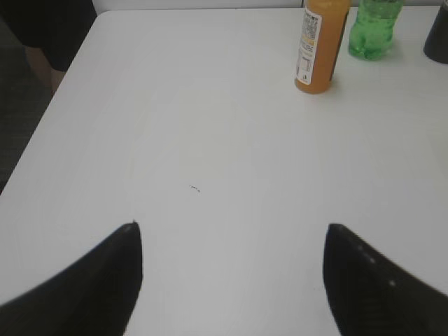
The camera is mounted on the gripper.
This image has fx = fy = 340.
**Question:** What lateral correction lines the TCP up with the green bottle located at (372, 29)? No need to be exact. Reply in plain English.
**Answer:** For the fingers to line up with the green bottle located at (372, 29), the hand should shift 19 centimetres right.

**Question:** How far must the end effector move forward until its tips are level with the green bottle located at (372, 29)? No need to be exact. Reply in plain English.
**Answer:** Measured along the approach axis, the fingertips are short of the green bottle located at (372, 29) by 39 centimetres.

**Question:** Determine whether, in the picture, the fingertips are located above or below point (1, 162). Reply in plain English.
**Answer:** In the picture, the fingertips are below point (1, 162).

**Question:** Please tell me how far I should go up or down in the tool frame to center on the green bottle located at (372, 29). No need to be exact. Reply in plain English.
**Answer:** Looking through the wrist camera, the vertical separation between the gripper's forward line and the green bottle located at (372, 29) is 7 centimetres up.

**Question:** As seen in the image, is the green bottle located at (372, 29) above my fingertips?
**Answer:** Yes.

